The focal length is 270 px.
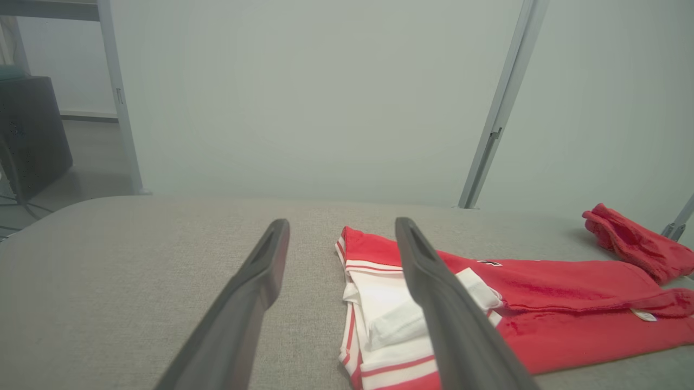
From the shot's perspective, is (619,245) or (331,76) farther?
(331,76)

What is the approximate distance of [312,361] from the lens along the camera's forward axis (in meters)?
0.211

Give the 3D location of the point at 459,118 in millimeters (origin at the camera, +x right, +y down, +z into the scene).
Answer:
(312, -247, 732)

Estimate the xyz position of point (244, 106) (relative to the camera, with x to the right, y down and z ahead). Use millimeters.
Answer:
(-248, -242, 634)

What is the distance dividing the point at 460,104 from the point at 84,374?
835 mm

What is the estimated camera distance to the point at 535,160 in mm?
821

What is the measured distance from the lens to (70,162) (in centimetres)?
148.6

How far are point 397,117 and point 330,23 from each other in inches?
10.69

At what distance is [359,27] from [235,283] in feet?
2.248

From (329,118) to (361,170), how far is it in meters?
0.168

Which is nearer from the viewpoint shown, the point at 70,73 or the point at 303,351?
the point at 303,351

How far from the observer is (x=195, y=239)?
334 millimetres

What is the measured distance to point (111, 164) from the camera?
1.627 m

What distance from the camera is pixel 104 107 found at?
2239 millimetres

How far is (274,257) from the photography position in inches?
3.18

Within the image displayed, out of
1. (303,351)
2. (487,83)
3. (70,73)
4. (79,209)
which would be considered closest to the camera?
(303,351)

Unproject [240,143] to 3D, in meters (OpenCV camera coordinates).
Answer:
(-0.271, -0.162, 0.670)

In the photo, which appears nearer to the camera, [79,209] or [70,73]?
[79,209]

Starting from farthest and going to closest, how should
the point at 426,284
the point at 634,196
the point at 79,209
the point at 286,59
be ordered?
the point at 634,196, the point at 286,59, the point at 79,209, the point at 426,284

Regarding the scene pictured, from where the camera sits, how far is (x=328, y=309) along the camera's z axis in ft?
0.846

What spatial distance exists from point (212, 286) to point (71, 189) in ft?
5.524

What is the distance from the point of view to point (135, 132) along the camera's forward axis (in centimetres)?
61.9

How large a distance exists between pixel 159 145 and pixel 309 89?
1.301 feet
